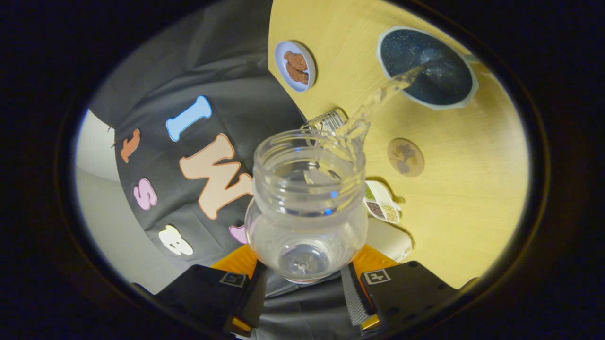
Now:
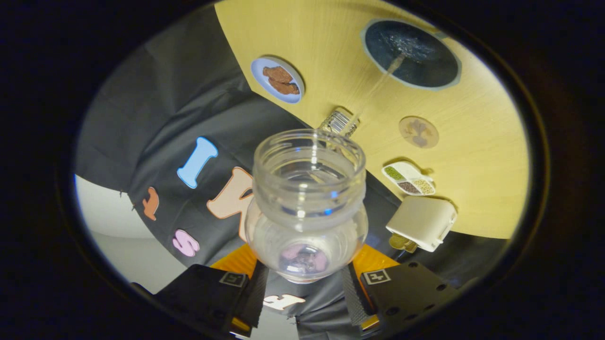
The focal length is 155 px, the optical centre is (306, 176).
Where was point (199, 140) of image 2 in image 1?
[200, 98]
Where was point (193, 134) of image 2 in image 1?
[197, 92]
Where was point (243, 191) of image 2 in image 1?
[219, 158]
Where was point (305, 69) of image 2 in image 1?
[322, 63]
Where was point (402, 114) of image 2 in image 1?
[396, 135]
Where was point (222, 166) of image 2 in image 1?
[209, 129]
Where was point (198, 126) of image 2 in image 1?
[204, 86]
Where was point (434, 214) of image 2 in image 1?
[390, 242]
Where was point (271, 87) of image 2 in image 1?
[285, 71]
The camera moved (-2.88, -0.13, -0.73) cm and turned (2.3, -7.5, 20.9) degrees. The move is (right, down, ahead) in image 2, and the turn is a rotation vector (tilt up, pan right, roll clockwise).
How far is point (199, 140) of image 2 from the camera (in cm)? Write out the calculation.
Match in image 1: (200, 98)
Lens distortion: too large to triangulate
Estimated depth ≈ 66.3 cm
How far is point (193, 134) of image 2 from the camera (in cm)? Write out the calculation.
Match in image 1: (197, 92)
Lens distortion: too large to triangulate
Estimated depth ≈ 65.9 cm
